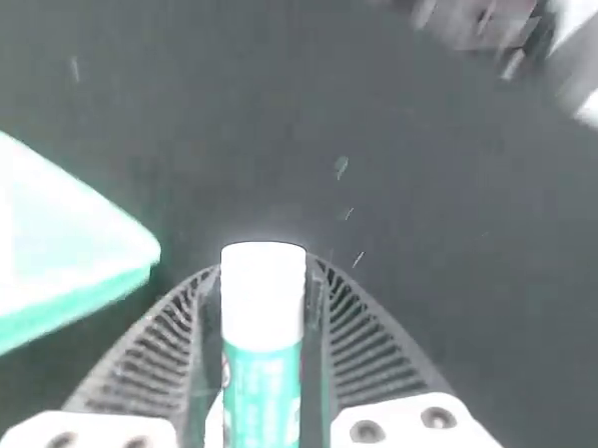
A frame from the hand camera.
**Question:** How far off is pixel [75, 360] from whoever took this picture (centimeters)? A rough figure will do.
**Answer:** ~24 centimeters

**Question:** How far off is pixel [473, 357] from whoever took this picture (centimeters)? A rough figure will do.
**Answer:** ~29 centimeters

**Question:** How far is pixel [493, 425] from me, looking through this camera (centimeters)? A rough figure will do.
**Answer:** ~28 centimeters

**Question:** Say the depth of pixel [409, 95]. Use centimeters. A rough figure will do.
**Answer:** ~36 centimeters

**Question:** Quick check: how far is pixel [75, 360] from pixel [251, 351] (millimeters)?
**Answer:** ~166 millimeters

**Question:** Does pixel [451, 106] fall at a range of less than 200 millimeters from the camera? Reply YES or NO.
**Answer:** NO

